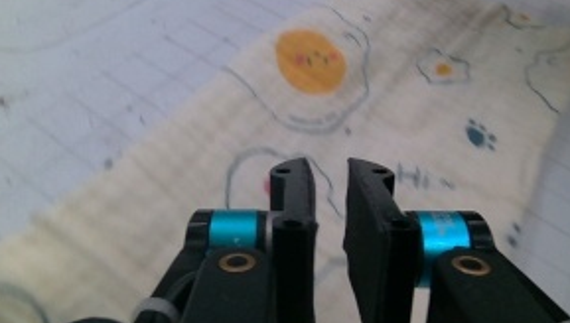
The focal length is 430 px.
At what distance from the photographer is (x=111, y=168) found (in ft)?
0.537

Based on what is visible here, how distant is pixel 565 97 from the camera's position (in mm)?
237

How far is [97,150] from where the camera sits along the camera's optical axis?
0.173 metres

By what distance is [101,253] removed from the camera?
5.42 inches

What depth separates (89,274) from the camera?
0.128 metres

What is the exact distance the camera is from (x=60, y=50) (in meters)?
0.206

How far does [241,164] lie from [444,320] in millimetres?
122

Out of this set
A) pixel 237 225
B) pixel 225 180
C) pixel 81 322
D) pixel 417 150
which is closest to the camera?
pixel 81 322

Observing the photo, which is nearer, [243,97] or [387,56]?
[243,97]

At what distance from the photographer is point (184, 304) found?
7.2 centimetres

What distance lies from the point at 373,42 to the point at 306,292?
0.190 meters

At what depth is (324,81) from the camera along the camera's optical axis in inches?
8.44

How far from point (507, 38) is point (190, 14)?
19.3 centimetres

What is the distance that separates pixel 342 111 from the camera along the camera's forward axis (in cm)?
20.6

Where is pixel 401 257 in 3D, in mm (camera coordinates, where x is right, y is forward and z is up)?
(21, 77, -17)

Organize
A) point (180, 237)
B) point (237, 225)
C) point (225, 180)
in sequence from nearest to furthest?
1. point (237, 225)
2. point (180, 237)
3. point (225, 180)

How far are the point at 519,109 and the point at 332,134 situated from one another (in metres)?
0.108

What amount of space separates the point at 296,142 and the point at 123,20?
0.117 metres

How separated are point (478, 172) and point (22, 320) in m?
0.184

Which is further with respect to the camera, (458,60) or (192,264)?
(458,60)

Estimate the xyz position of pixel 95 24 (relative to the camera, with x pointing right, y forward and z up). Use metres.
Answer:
(-0.097, 0.222, 0.070)

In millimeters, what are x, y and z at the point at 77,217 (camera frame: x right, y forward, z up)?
(-71, 146, -19)
